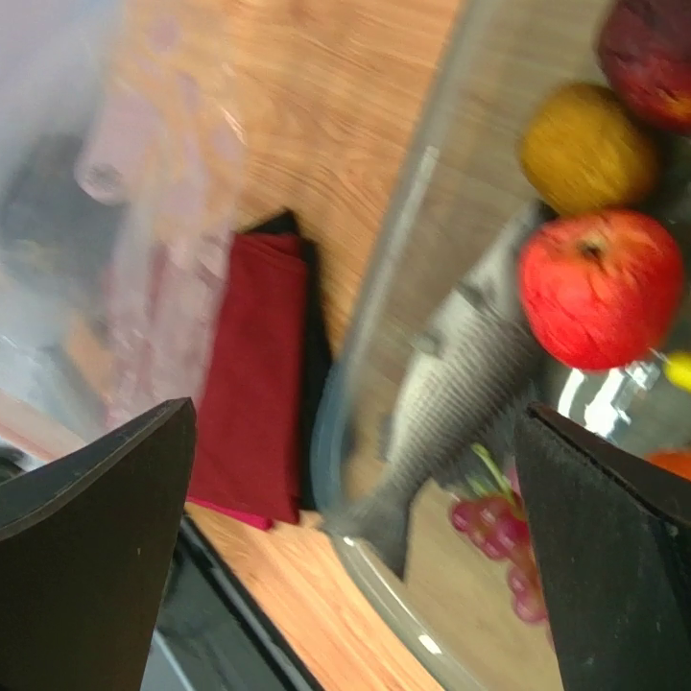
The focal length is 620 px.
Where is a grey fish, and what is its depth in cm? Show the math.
Pixel: (472, 366)
Endpoints: (410, 361), (496, 416)
Size in pixels = √((496 − 410)² + (416 − 361)²) = 102 px
True size ≈ 5.4 cm
Depth = focal length × true size / size in pixels = 620 × 5.4 / 102 = 32.8 cm
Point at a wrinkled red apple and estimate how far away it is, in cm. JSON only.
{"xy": [681, 46], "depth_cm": 23.1}
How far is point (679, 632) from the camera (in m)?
0.072
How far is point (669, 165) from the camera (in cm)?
29.2
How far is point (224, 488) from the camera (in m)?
0.507
